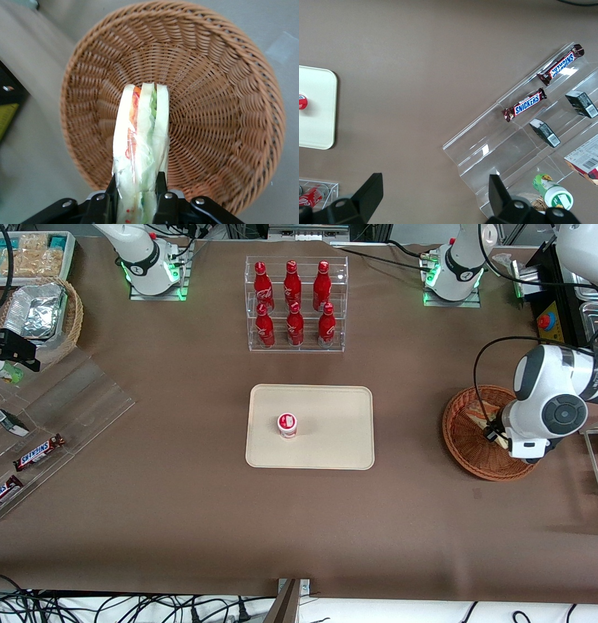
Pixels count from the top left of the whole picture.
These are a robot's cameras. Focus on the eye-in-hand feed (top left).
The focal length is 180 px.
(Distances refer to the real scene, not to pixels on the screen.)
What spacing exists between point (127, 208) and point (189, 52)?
19.9 centimetres

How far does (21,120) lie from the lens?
0.397m

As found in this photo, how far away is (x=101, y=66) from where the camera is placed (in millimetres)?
273

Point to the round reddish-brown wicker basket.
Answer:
(224, 93)

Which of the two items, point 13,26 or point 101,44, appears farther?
point 13,26

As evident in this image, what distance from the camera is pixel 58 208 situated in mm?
102

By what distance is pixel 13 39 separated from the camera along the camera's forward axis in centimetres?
35.6

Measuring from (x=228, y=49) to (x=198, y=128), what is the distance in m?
0.110

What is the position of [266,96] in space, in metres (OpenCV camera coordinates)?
(0.114, -0.018, 0.179)

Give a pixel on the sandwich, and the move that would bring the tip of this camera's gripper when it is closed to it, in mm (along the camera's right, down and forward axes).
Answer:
(140, 135), offset (3, -34, -8)

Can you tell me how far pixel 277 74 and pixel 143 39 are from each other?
17.8 cm

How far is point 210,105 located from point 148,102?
0.343ft

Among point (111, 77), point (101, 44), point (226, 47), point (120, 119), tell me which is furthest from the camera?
point (111, 77)

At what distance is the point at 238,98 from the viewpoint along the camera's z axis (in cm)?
22.9

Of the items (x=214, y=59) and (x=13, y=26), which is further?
(x=13, y=26)

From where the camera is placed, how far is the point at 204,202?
0.104 metres

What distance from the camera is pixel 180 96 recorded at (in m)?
0.254

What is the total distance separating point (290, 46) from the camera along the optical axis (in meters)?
0.213

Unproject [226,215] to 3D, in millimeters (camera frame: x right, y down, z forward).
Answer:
(40, 53, 95)
